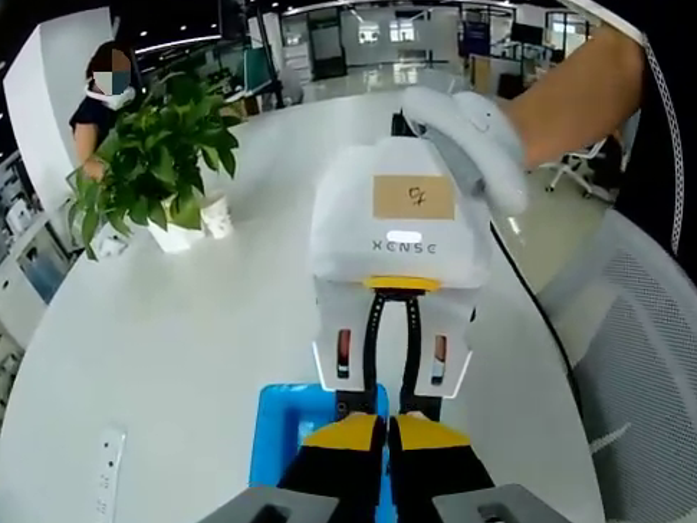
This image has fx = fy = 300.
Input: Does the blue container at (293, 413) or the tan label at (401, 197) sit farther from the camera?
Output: the blue container
